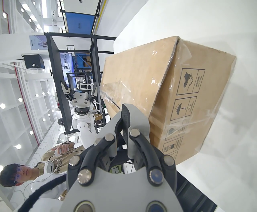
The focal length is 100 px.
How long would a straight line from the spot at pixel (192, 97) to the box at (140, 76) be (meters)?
0.083 meters
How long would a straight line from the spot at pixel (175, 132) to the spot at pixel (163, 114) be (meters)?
0.049 meters
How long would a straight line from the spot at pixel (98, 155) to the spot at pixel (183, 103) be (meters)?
0.125 meters
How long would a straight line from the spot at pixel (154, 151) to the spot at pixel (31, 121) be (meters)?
5.353 meters
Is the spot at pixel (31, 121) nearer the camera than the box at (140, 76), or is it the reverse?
The box at (140, 76)
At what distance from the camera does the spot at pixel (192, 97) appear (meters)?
0.137 meters
